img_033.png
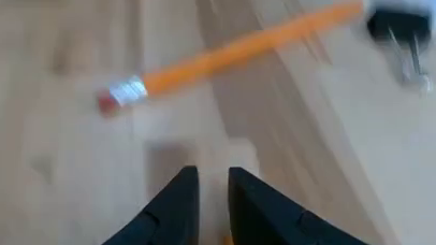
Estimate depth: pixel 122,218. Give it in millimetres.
Approximately 117 mm
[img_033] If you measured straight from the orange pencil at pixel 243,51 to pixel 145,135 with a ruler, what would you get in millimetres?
Approximately 76 mm
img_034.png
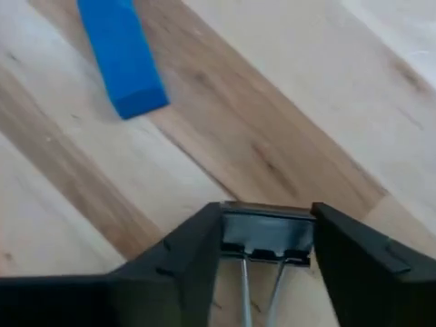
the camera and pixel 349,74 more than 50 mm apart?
Yes
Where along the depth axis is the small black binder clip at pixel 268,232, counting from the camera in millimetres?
Approximately 98 mm
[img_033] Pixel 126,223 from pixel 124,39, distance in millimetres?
Approximately 102 mm
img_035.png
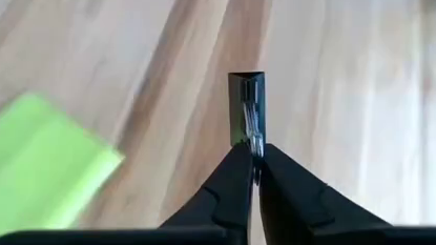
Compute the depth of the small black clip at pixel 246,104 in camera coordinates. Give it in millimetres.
Approximately 104 mm
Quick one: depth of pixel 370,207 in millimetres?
Approximately 326 mm
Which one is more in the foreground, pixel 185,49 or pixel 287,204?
Pixel 287,204
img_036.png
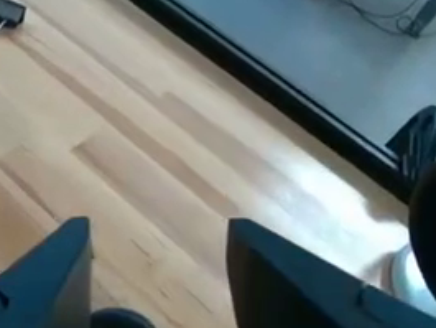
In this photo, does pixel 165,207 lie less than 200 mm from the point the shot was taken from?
No
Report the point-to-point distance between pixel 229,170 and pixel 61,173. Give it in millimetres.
Approximately 129 mm
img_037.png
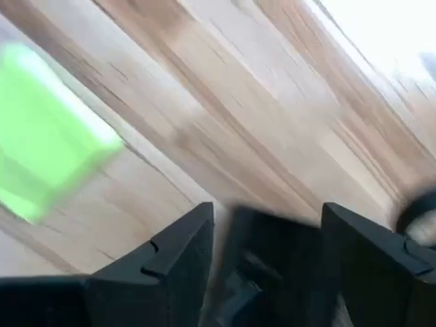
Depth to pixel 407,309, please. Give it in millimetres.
Approximately 57 mm
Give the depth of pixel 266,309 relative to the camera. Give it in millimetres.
Approximately 208 mm
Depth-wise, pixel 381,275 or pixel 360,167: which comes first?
Pixel 381,275
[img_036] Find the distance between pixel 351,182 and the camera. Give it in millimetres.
Approximately 458 mm
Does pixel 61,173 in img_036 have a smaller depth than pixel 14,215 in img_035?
No
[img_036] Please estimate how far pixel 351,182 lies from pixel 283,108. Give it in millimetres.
Approximately 82 mm
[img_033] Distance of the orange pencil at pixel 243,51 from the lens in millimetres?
Approximately 187 mm
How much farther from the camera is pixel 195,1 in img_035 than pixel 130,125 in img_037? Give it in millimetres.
86 mm
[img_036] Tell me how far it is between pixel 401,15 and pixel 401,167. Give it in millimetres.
Approximately 2983 mm
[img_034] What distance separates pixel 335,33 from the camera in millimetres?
Approximately 114 mm
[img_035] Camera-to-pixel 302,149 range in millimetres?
Approximately 304 mm
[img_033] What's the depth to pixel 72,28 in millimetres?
Approximately 179 mm
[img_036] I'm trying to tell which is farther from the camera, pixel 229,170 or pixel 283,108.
Pixel 283,108
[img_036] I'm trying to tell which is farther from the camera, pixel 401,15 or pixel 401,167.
Pixel 401,15
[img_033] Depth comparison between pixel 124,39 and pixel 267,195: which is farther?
Pixel 124,39
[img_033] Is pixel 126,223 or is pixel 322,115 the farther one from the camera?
Pixel 322,115
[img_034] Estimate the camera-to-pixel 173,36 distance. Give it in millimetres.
Approximately 120 mm
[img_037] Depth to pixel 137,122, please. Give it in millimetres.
Approximately 203 mm
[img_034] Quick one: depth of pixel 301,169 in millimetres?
Approximately 111 mm
